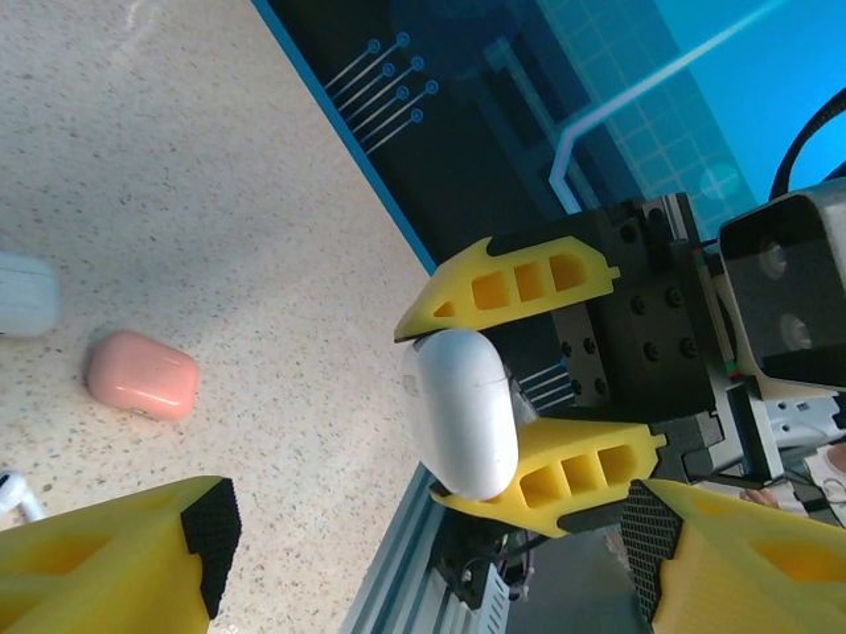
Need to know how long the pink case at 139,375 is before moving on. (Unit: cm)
Approx. 5.8 centimeters
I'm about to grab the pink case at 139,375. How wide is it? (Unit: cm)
Approx. 4.1 centimeters
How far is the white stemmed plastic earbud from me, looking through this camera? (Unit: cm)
Approx. 22.4 centimeters
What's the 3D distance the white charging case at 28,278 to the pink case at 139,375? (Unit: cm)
Approx. 7.3 centimeters
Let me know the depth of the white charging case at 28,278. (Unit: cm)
Approx. 25.9 centimeters
